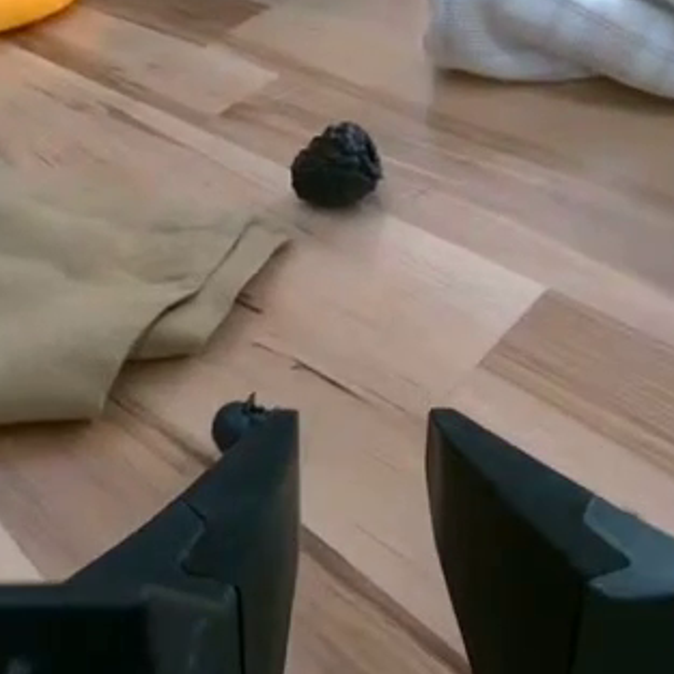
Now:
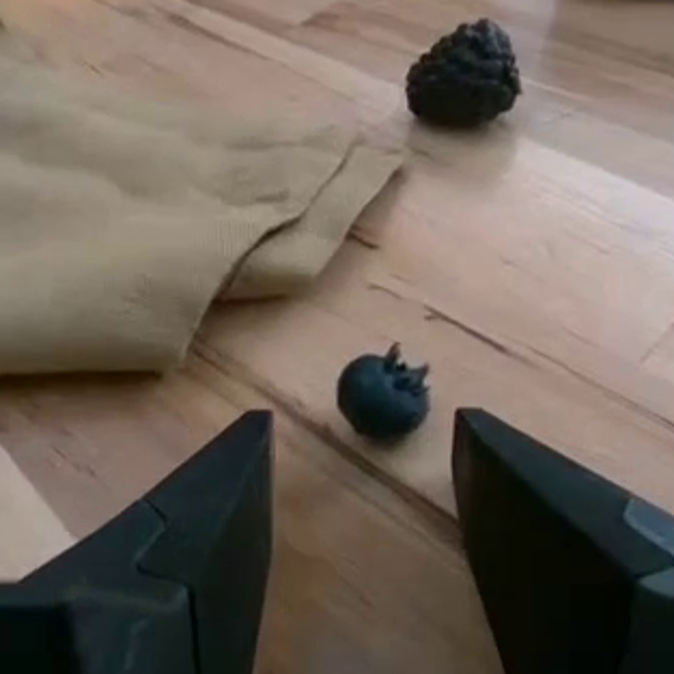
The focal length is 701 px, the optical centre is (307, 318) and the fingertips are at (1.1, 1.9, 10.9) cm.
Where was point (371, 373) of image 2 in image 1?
[233, 416]
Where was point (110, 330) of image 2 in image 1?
[46, 388]
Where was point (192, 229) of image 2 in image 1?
[114, 303]
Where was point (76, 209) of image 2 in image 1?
[25, 290]
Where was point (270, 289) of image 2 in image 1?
[171, 350]
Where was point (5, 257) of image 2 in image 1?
out of view
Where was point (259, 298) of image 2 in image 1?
[164, 357]
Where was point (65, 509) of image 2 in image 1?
[20, 534]
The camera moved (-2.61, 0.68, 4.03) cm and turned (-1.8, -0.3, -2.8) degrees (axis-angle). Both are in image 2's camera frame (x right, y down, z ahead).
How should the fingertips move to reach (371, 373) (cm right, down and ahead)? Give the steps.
Same point in image 1: (233, 416)
Lens distortion: small
Without the rotation = (233, 416) rotated by (1.8, 0.3, 2.8) degrees = (233, 390)
Disparity in x = 233 - 371 = -138 px
Pixels from centre = 233 - 307 = -74 px
Depth = (focal length · move right - pixels from centre · move ahead) / disparity = (701 · (-2.61) - (-74) · 4.03) / (-138) = (-1829.61 - (-298.22)) / (-138) = -1531.39 / (-138) = 11.1 cm
Right of the camera = (x - centre x) · depth / focal length = (371 - 307) · 11.1 / 701 = 1.0 cm
Down from the camera = (y - centre y) · depth / focal length = (373 - 318) · 11.1 / 701 = 0.9 cm
Offset = (right, down, depth) - fingertips = (1.0, 0.9, 11.1) - (1.1, 1.9, 10.9) = (-0.1, -1.0, 0.2) cm
Would the fingertips close on that exact spot? maybe
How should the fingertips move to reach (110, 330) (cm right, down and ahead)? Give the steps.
Same point in image 1: (46, 388)
Lens distortion: small
Without the rotation = (46, 388) rotated by (1.8, 0.3, 2.8) degrees = (48, 353)
Disparity in x = 48 - 110 = -62 px
Pixels from centre = 48 - 307 = -259 px
Depth = (focal length · move right - pixels from centre · move ahead) / disparity = (701 · (-2.61) - (-259) · 4.03) / (-62) = (-1829.61 - (-1043.77)) / (-62) = -785.84 / (-62) = 12.7 cm
Right of the camera = (x - centre x) · depth / focal length = (110 - 307) · 12.7 / 701 = -3.6 cm
Down from the camera = (y - centre y) · depth / focal length = (330 - 318) · 12.7 / 701 = 0.2 cm
Offset = (right, down, depth) - fingertips = (-3.6, 0.2, 12.7) - (1.1, 1.9, 10.9) = (-4.7, -1.7, 1.8) cm
Would the fingertips close on that exact spot? no
